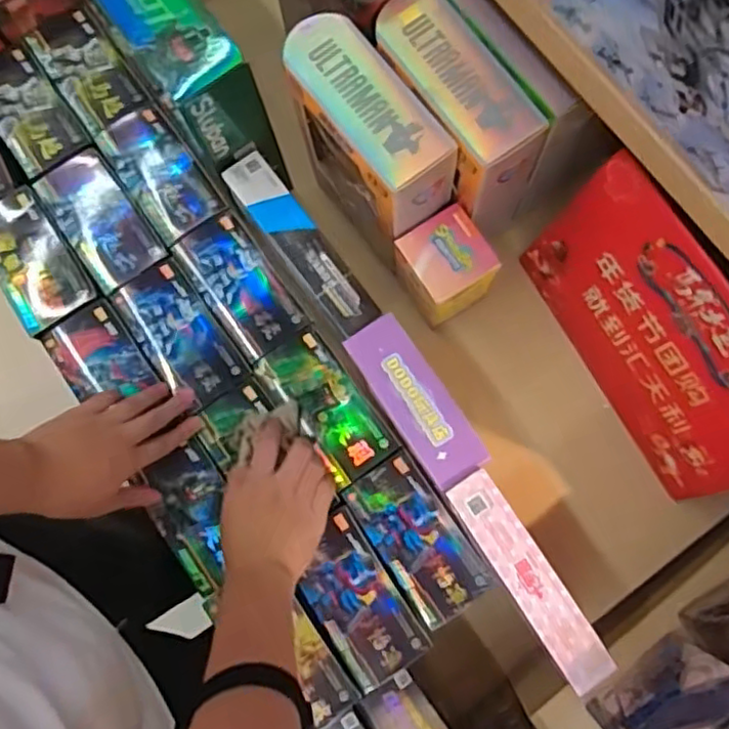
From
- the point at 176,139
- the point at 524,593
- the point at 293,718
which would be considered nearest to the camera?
the point at 293,718

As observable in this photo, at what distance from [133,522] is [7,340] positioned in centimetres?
109.4

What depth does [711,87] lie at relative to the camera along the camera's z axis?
0.30 m

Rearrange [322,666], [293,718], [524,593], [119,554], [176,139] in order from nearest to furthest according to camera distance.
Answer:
[293,718] → [524,593] → [322,666] → [176,139] → [119,554]

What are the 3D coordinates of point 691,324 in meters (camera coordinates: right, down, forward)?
(0.271, -0.034, 0.534)

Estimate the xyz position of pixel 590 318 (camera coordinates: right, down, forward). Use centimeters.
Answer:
(22.2, -4.5, 63.9)

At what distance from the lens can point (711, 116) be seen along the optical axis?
31.3 centimetres

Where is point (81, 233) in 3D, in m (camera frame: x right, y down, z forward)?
(-0.290, -0.134, 0.680)

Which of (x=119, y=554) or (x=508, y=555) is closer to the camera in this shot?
(x=508, y=555)

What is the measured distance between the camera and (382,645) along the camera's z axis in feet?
1.97

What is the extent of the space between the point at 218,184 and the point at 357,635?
45.8 centimetres

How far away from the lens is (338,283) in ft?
1.90

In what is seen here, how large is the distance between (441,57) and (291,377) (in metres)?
0.32

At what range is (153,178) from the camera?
2.241 ft

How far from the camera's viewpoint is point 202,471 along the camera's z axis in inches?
24.93

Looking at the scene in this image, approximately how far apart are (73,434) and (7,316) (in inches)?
54.47

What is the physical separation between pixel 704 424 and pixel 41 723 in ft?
1.74

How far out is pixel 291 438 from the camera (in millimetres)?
613

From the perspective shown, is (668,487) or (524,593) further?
(668,487)

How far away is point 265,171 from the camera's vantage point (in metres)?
0.60

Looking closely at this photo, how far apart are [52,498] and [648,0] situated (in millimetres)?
516

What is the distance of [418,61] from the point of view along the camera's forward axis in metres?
0.52

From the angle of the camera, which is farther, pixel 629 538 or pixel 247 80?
pixel 629 538
